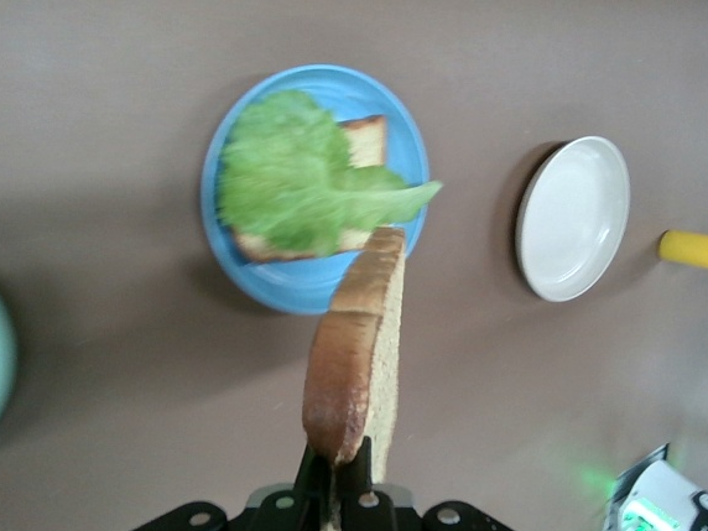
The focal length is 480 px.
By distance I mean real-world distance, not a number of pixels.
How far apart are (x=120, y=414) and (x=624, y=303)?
0.703 metres

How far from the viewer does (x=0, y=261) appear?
31.4 centimetres

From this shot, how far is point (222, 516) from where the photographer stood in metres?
0.110

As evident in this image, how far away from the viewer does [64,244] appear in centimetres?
33.0

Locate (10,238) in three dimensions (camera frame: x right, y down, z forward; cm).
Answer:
(-22.1, -1.7, 31.4)

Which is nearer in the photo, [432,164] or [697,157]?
[432,164]

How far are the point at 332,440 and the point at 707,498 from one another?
3.390 ft

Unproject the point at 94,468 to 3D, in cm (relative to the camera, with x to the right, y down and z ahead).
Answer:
(-20.4, 16.0, 37.4)

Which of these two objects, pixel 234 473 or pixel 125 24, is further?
pixel 234 473

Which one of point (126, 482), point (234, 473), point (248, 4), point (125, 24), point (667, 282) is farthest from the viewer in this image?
point (667, 282)

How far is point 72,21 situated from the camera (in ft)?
1.006

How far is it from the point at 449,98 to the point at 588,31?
0.708ft

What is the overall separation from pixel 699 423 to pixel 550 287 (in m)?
0.753

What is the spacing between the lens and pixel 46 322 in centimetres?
33.5

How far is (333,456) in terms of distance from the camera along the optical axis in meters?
0.138

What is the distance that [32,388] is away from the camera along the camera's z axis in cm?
33.9

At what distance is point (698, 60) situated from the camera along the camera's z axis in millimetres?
670

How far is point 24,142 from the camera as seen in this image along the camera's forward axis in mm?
307

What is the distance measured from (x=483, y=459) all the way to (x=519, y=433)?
0.232 ft

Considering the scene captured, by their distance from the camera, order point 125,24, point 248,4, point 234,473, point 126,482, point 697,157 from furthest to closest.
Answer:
point 697,157
point 234,473
point 126,482
point 248,4
point 125,24

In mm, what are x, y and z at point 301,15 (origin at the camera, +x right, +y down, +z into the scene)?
(-41, -194, 378)

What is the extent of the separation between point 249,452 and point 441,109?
1.225 feet
